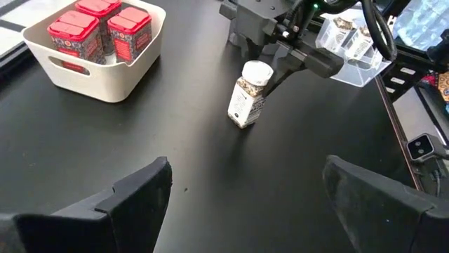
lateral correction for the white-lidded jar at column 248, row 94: right
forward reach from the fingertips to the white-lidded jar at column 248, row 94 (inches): 9.4
